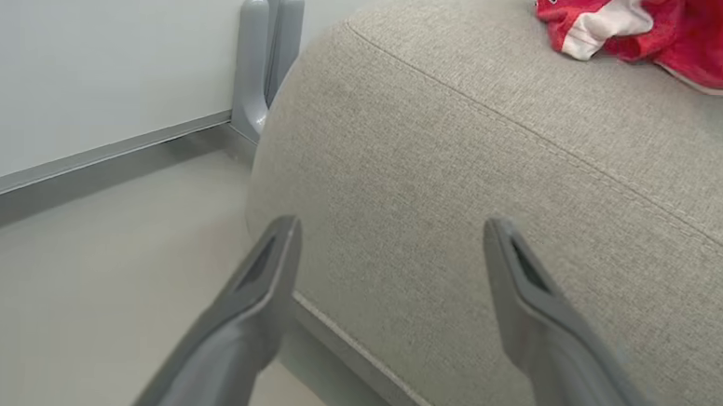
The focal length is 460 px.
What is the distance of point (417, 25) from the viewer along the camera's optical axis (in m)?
0.310

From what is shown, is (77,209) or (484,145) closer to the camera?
(484,145)

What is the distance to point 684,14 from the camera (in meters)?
0.284

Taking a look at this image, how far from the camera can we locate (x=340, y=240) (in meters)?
0.326

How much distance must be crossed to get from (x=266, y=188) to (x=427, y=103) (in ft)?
0.515

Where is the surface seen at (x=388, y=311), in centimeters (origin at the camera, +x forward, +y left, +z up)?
(32.2, -2.0, -7.7)

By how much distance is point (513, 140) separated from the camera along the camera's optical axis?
0.256m

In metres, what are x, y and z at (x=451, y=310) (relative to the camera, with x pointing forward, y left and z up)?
(0.287, -0.058, -0.068)

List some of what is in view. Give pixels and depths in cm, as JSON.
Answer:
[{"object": "grey post", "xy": [271, 7], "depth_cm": 59.6}]

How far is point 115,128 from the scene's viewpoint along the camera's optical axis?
51.5 cm

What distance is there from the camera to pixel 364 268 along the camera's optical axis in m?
0.321

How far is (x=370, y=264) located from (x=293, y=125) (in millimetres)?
115

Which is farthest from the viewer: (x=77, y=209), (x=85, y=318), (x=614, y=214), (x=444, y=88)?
(x=77, y=209)

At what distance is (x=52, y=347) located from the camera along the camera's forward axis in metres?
0.409

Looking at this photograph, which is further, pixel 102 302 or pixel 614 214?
pixel 102 302

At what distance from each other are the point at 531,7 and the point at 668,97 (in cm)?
13.0

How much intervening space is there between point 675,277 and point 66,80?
51.7 centimetres

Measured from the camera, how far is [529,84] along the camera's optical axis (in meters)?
0.272
